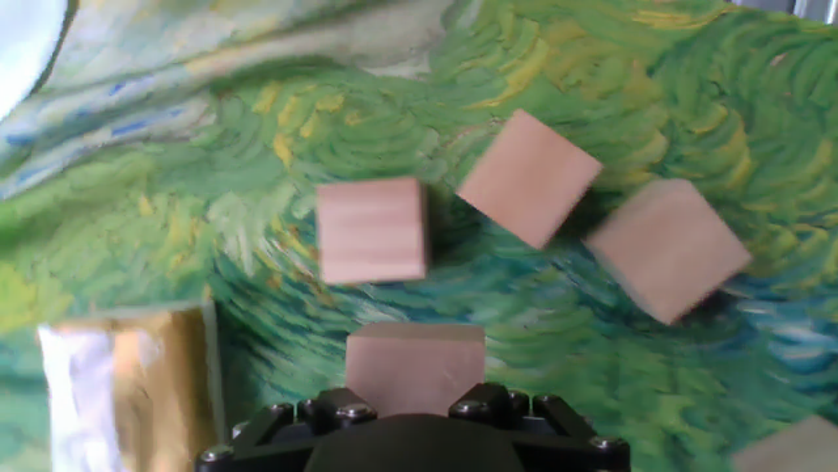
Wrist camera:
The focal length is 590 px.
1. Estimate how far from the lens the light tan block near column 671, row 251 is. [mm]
Estimated at 337 mm.
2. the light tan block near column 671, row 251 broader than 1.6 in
Yes.
